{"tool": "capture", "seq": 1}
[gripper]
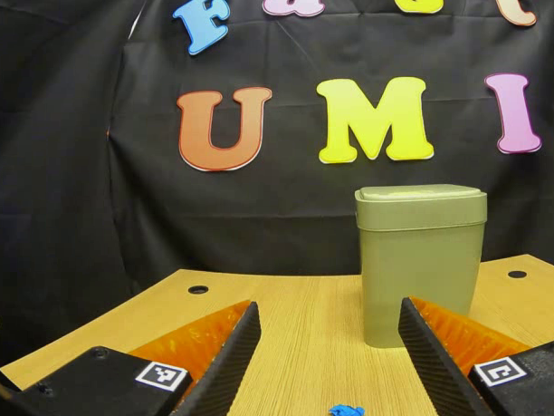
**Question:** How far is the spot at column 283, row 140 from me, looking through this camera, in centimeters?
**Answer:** 80.2 cm.

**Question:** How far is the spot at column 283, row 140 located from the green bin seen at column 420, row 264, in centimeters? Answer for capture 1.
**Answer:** 58.0 cm.

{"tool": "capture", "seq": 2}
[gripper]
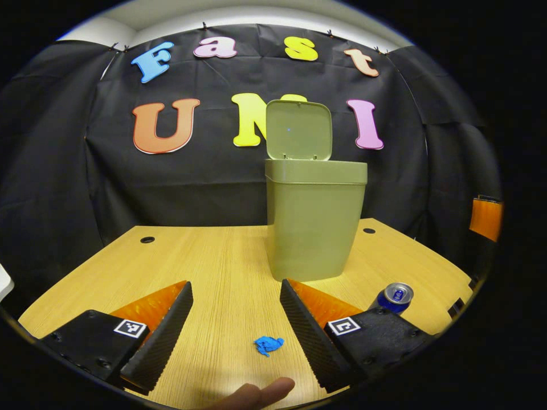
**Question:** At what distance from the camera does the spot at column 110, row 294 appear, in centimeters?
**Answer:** 20.8 cm.

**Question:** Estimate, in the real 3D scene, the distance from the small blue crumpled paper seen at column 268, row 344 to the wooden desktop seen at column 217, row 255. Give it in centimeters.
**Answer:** 31.1 cm.

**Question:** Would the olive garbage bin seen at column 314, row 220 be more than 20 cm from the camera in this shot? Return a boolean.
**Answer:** True

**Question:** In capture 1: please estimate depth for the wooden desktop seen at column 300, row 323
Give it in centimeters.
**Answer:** 50.9 cm.

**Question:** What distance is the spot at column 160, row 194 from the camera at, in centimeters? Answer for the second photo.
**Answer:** 62.7 cm.

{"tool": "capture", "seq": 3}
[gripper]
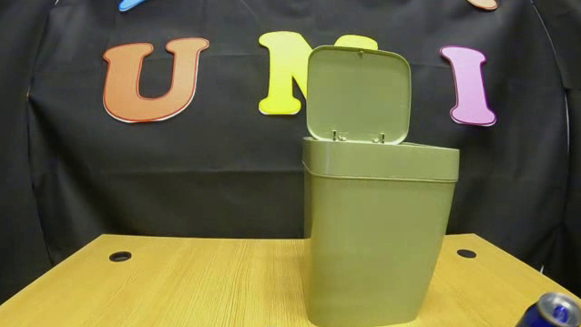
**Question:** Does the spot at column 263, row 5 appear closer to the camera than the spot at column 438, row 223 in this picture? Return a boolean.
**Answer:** False

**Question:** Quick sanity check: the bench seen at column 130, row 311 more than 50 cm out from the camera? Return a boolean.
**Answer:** False

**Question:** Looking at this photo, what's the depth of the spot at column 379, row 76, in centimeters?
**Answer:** 45.7 cm.

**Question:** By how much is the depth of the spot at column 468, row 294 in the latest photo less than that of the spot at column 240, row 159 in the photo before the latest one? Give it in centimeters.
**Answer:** 29.5 cm.

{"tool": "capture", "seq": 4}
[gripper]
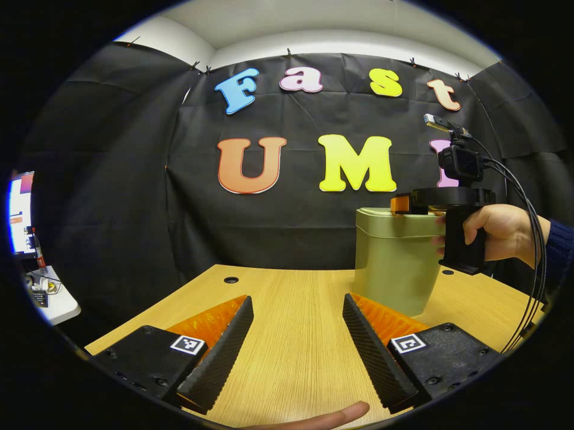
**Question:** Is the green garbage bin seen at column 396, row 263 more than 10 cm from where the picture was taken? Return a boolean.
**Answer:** True

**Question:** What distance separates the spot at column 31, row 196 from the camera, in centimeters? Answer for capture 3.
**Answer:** 57.1 cm.

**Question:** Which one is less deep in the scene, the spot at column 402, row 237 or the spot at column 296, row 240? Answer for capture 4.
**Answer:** The spot at column 402, row 237.

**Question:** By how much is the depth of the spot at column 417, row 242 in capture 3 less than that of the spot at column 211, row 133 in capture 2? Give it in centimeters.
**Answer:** 32.3 cm.

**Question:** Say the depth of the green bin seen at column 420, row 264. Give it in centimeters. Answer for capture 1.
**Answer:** 33.8 cm.

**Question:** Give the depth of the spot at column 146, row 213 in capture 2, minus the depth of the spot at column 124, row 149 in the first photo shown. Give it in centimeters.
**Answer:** -18.2 cm.

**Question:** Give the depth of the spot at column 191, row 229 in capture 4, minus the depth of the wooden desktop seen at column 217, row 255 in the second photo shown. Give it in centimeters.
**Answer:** 32.9 cm.

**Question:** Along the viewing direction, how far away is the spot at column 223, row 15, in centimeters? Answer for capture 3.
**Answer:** 71.2 cm.

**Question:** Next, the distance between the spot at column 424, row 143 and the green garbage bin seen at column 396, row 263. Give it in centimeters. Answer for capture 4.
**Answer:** 79.0 cm.

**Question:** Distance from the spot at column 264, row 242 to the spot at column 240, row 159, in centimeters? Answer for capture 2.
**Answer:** 37.5 cm.

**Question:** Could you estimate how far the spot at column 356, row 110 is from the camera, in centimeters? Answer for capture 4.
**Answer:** 72.9 cm.

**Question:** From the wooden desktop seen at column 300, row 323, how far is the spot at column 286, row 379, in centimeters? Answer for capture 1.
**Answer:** 17.4 cm.

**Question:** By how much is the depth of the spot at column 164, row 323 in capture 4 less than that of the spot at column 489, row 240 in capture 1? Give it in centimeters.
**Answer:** 40.3 cm.

